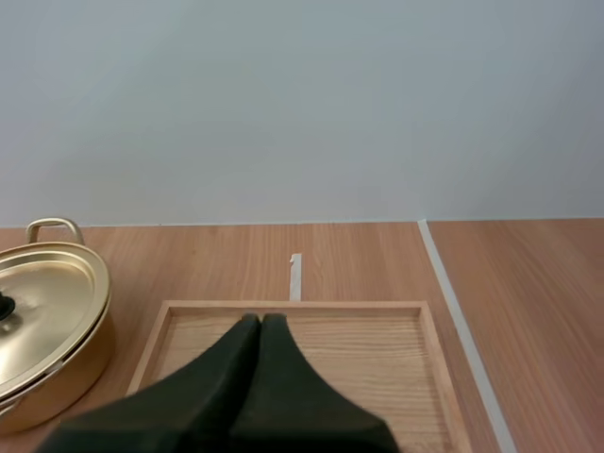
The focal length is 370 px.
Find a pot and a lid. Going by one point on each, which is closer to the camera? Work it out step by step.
Pot: pixel (58, 337), depth ≈ 27.8 cm
Lid: pixel (55, 282), depth ≈ 31.9 cm
Compare the depths: 27.8 < 31.9
Closer: pot
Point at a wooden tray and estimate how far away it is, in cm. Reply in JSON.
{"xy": [376, 351], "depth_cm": 33.3}
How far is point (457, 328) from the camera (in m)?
0.36
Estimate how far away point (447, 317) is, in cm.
36.6
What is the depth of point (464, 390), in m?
0.31
